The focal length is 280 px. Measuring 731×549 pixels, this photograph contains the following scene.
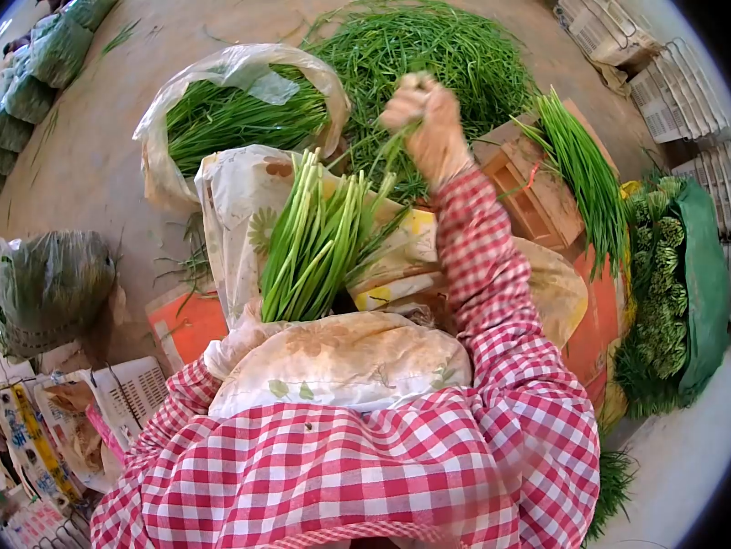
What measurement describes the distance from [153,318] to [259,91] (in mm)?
809

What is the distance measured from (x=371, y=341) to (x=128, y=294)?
1.031m

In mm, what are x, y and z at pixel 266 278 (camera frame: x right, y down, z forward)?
(-106, 4, 287)

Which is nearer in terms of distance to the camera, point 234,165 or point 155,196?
point 234,165

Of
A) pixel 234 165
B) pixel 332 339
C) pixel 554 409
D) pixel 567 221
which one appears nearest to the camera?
pixel 554 409

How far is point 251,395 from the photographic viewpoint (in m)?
0.191

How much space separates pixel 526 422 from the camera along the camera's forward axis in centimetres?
14.0

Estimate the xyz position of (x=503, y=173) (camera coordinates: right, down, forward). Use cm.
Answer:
(34.9, -25.1, 60.9)

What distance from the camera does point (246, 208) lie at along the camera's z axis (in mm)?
338

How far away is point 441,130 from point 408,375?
233mm

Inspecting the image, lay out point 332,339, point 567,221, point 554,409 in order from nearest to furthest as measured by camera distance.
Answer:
point 554,409, point 332,339, point 567,221

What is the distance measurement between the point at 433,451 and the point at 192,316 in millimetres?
868

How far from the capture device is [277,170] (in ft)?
1.212

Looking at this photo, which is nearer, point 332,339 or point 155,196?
point 332,339

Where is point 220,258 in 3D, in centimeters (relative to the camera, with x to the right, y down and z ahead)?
(-21.3, -2.4, 37.6)

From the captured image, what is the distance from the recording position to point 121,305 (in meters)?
0.755

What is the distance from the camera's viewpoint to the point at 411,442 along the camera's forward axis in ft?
0.404

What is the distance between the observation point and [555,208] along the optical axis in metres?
0.498

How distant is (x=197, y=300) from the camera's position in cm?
76.6

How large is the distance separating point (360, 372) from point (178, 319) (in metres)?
0.831

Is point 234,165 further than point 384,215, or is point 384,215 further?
point 384,215

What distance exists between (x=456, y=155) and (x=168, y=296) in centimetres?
93.7

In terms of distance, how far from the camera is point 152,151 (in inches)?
20.06
